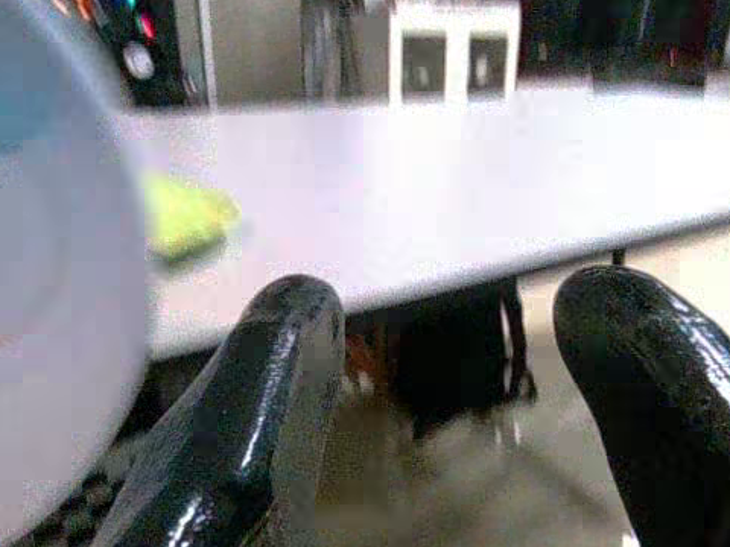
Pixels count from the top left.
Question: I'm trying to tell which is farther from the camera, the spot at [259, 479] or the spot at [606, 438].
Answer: spot at [606, 438]

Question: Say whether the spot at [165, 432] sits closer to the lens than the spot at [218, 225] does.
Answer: yes

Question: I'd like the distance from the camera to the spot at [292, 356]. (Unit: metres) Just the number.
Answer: 0.074

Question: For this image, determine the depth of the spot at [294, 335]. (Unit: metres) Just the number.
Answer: 0.078

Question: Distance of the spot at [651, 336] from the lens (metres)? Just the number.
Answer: 0.071

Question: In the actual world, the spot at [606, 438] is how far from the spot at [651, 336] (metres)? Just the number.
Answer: 0.021

